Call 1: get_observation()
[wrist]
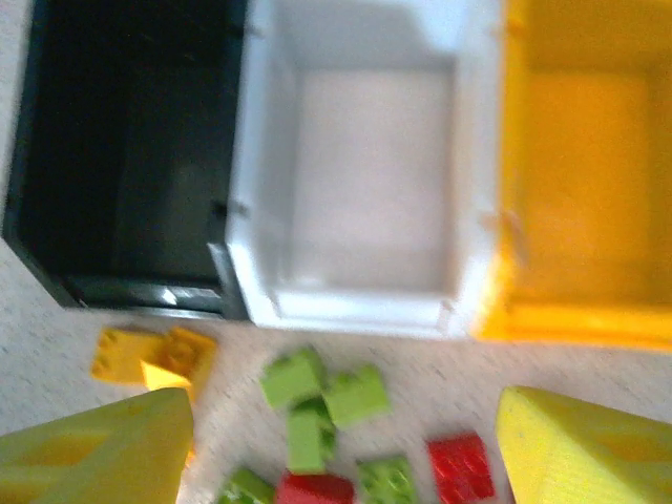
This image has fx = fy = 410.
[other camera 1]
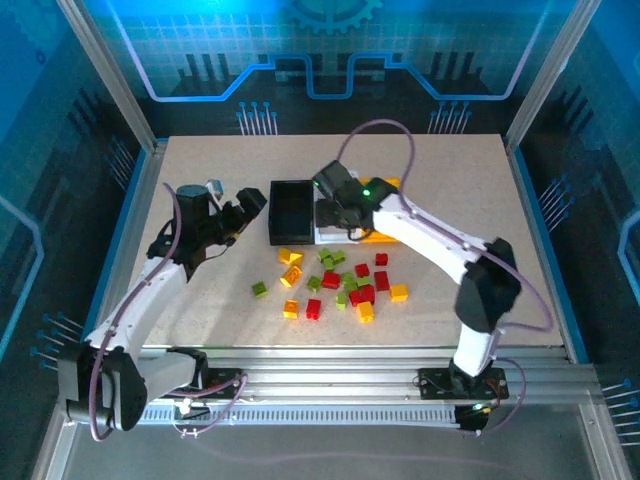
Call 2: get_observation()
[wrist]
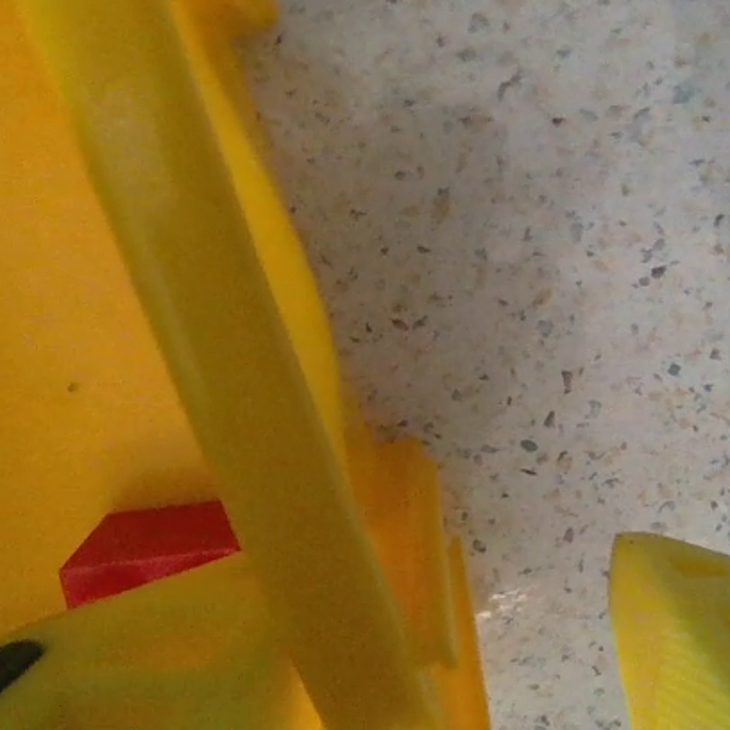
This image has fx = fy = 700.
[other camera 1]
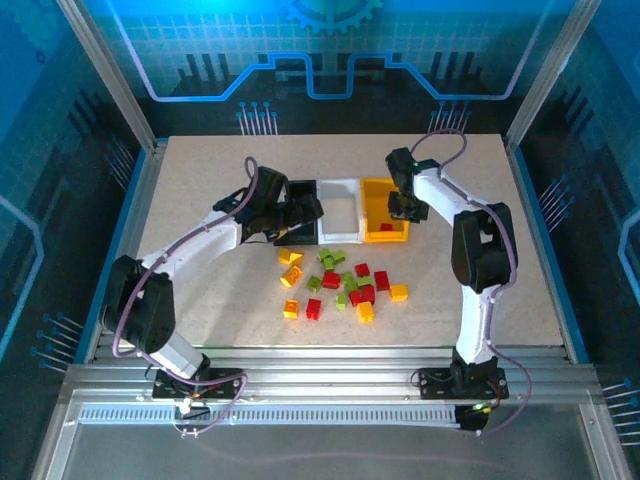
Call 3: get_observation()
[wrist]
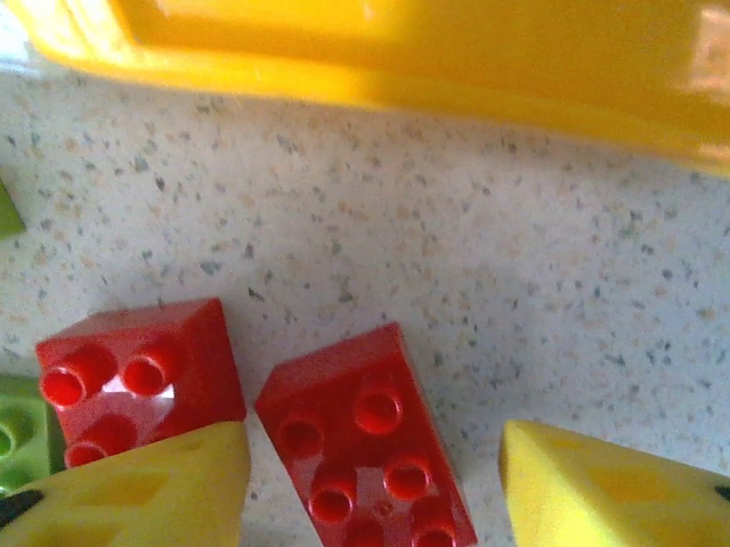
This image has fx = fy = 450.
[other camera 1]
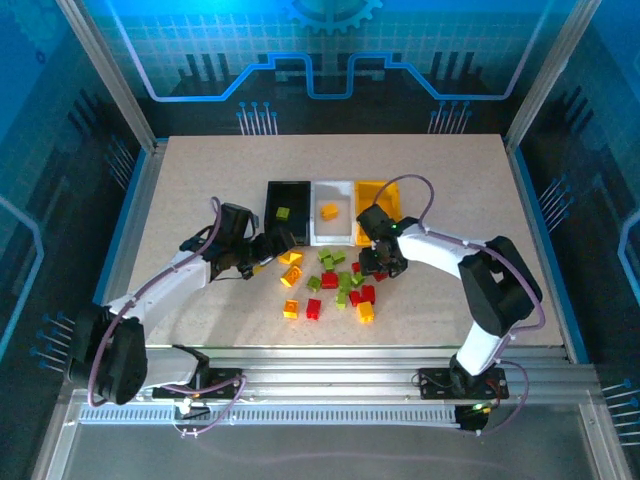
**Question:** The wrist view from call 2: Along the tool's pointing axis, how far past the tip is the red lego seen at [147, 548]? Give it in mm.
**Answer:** 25mm.

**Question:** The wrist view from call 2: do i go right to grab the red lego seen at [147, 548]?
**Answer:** nope

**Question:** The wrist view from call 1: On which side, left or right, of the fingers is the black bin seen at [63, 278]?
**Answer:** My answer: left.

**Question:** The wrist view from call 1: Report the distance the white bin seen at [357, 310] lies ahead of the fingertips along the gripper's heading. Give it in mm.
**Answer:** 115mm from the fingertips.

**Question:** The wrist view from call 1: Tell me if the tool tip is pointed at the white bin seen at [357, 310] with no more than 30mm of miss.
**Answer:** nope

